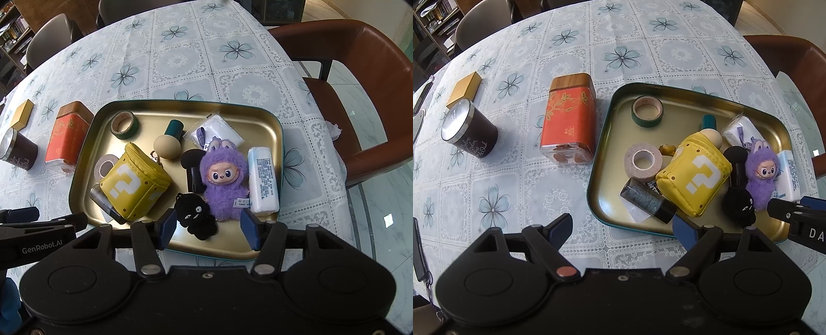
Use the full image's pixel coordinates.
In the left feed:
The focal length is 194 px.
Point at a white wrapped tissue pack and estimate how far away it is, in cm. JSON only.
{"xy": [262, 180], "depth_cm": 20.2}
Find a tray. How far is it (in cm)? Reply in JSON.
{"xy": [273, 129], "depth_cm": 26.7}
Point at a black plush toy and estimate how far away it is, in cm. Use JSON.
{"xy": [195, 219], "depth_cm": 21.5}
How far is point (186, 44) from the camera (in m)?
0.37
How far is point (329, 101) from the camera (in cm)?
63.4
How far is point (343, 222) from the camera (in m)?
0.22
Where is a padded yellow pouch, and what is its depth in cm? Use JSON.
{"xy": [134, 180], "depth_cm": 20.1}
